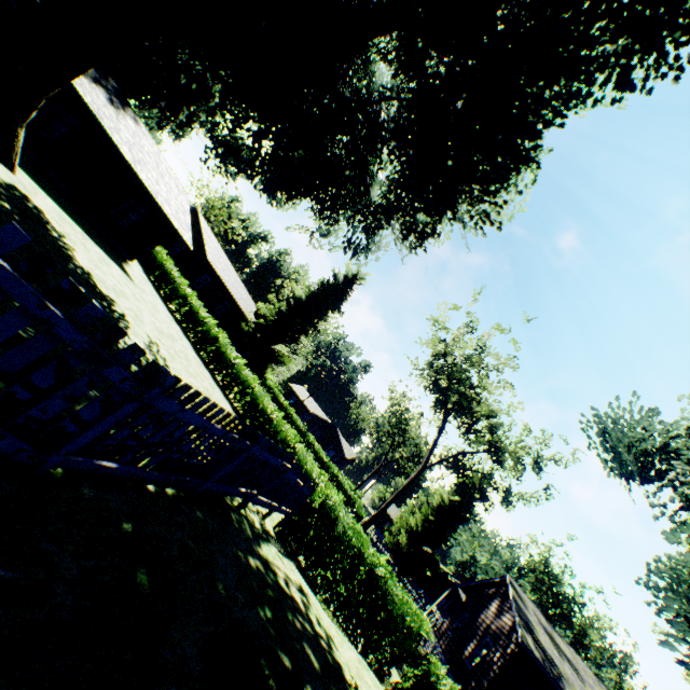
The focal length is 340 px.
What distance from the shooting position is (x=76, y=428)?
2.58 metres

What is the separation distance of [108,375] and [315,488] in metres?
9.71

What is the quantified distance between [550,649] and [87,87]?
33.6m

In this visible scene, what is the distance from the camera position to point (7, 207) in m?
9.27

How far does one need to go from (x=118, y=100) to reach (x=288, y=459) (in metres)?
23.5

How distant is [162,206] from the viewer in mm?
20031

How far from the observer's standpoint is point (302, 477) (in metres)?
8.73

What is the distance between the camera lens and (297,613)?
502cm

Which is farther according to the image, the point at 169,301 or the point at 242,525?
the point at 169,301

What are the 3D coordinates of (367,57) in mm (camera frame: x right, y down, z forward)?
(1069, -13898, 16688)

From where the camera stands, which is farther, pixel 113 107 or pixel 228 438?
pixel 113 107

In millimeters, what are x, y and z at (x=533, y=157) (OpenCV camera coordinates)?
(8103, -8057, 14859)

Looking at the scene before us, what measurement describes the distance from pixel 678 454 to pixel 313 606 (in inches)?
645

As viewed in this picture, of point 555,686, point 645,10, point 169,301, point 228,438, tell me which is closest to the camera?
point 228,438

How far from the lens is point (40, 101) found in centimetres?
1155

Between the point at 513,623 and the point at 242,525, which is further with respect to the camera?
the point at 513,623

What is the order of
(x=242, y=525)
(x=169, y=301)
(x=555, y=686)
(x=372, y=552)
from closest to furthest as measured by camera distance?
1. (x=242, y=525)
2. (x=372, y=552)
3. (x=555, y=686)
4. (x=169, y=301)

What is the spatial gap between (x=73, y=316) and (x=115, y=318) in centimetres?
1062

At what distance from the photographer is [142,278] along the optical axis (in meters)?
22.1

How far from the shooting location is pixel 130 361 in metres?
2.60

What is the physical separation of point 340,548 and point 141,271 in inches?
883

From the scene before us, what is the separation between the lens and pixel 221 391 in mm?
19875

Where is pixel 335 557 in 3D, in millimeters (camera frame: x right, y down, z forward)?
(-282, 6558, 10625)
